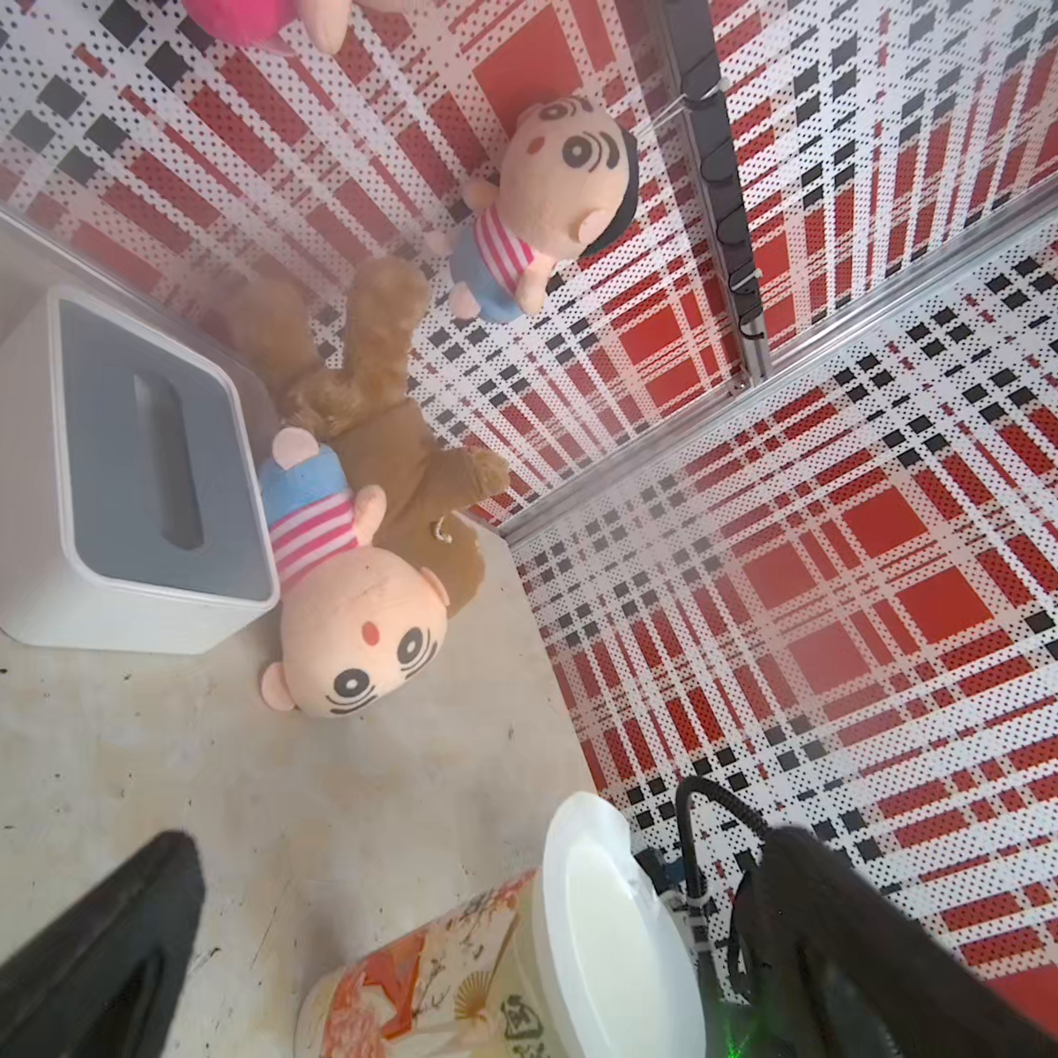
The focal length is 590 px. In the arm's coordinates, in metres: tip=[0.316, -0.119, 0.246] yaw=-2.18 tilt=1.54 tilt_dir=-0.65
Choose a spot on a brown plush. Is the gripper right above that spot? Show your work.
Brown plush: at (354, 406)
Spot straight below the gripper: left of the image
Error right in the image ≈ -0.009 m (measured in the arm's xy plane; from this camera angle, the point appears right of the landing spot)
Error up in the image ≈ 0.371 m
Image right, in the arm's axes = (cos(yaw), sin(yaw)) = (cos(-2.18), sin(-2.18)) = (-0.572, -0.820)
Image up, in the arm's axes = (-sin(yaw), cos(yaw)) = (0.820, -0.572)
Move = error right × image right + error up × image up = -0.009 × (-0.572, -0.820) + 0.371 × (0.820, -0.572) = (0.309, -0.205) m
Goal = tip + move = (0.316, -0.119) + (0.309, -0.205) = (0.625, -0.324) m
Length of the move = √(0.309² + (-0.205)²) = 0.371 m
Lined up (within 0.02 m)? 0.371 ≥ 0.02, so no
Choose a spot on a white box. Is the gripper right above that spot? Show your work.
White box: at (130, 560)
Spot straight below the gripper: left of the image
Error right in the image ≈ -0.049 m (measured in the arm's xy plane; from this camera angle, the point appears right of the landing spot)
Error up in the image ≈ 0.182 m
Image right, in the arm's axes = (cos(yaw), sin(yaw)) = (cos(-2.18), sin(-2.18)) = (-0.572, -0.820)
Image up, in the arm's axes = (-sin(yaw), cos(yaw)) = (0.820, -0.572)
Move = error right × image right + error up × image up = -0.049 × (-0.572, -0.820) + 0.182 × (0.820, -0.572) = (0.177, -0.064) m
Goal = tip + move = (0.316, -0.119) + (0.177, -0.064) = (0.493, -0.183) m
Length of the move = √(0.177² + (-0.064)²) = 0.188 m
Lined up (within 0.02 m)? 0.188 ≥ 0.02, so no
